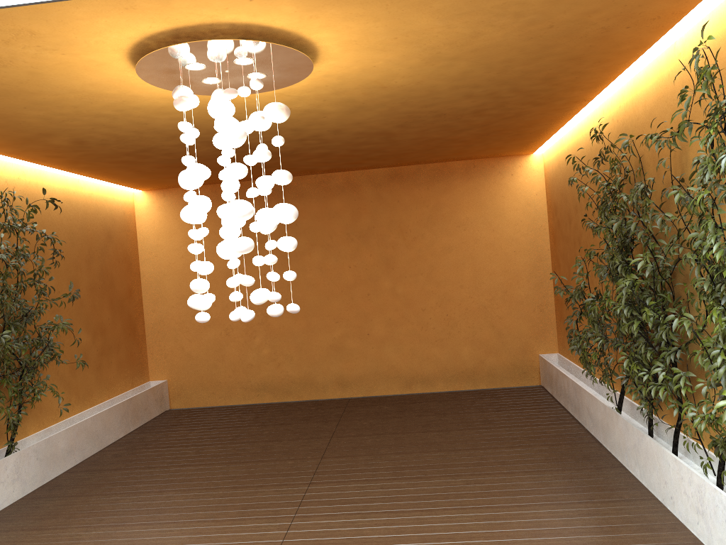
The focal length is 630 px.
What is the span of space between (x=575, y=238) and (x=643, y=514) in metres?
3.45

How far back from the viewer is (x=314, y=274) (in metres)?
8.40

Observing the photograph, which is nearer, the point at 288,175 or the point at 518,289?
the point at 288,175

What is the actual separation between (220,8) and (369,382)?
6.11 meters

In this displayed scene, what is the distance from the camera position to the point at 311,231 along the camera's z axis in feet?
27.6

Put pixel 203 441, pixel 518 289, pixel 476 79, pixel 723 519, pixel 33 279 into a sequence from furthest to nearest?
1. pixel 518 289
2. pixel 203 441
3. pixel 33 279
4. pixel 476 79
5. pixel 723 519

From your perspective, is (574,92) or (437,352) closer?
(574,92)

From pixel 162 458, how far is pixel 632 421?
438 centimetres

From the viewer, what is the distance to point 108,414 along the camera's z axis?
693cm

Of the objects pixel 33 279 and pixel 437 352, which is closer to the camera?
pixel 33 279

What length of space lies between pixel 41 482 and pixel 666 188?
5.65 metres

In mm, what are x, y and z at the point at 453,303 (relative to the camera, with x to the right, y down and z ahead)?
(1188, 405, 8264)

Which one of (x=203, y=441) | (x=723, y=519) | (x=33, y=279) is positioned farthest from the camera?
(x=203, y=441)

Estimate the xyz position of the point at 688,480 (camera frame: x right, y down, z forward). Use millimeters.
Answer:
(1928, 1230, 3730)

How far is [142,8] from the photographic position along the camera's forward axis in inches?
113

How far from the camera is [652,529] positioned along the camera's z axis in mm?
3810

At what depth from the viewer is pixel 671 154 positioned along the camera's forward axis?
4.18 meters

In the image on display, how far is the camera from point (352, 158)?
7.37m

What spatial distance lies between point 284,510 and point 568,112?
4.25 m

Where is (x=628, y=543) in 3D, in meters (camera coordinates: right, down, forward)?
(1.54, 1.57, 3.66)

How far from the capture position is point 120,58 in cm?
349

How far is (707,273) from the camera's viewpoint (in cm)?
313

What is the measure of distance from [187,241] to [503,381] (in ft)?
15.2
